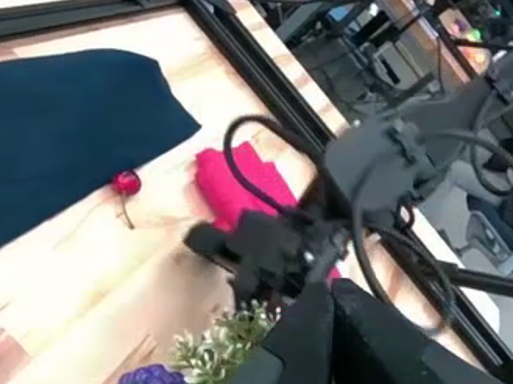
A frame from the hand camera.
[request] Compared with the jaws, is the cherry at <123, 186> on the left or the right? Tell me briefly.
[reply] Left.
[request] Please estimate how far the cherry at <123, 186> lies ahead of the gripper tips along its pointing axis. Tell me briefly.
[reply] 32.7 cm from the fingertips.
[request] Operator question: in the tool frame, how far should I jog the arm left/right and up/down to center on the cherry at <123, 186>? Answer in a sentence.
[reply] The gripper should go 14.9 cm left and 7.3 cm down.
